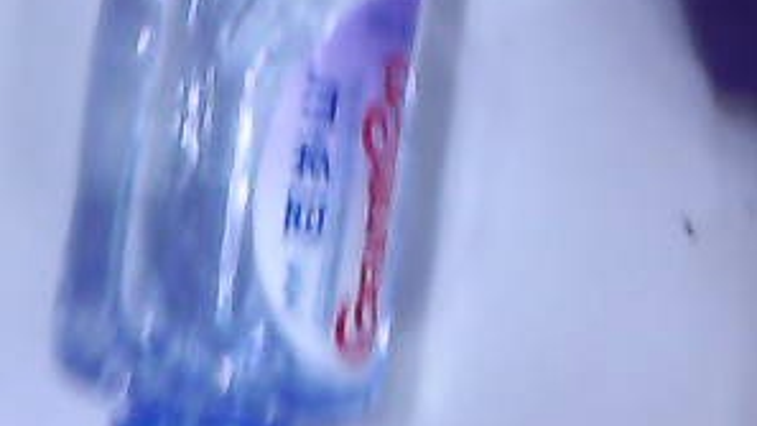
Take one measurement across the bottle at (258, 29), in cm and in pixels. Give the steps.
True span ~ 4.9 cm
Edge pixels: (102, 9), (410, 50)
Apparent span = sqrt((410 - 102)**2 + (50 - 9)**2) = 311 px
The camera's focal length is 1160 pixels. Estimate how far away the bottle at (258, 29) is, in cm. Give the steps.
Depth = focal length * true span / apparent span = 1160 * 4.9 / 311 = 18.3 cm
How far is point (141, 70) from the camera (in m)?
0.179
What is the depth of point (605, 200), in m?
0.212
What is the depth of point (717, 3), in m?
0.191
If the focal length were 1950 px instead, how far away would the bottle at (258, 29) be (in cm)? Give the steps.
Depth = focal length * true span / apparent span = 1950 * 4.9 / 311 = 30.7 cm
